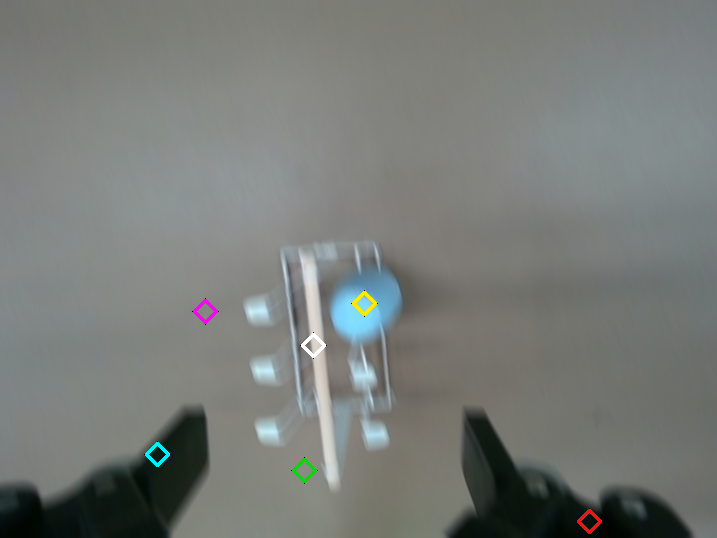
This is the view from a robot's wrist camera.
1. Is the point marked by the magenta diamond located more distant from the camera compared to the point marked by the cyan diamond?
Yes
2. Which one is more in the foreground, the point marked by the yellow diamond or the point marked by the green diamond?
The point marked by the yellow diamond
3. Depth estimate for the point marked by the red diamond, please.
10 cm
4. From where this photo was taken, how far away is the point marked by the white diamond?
44 cm
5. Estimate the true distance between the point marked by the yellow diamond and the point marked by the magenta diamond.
29 cm
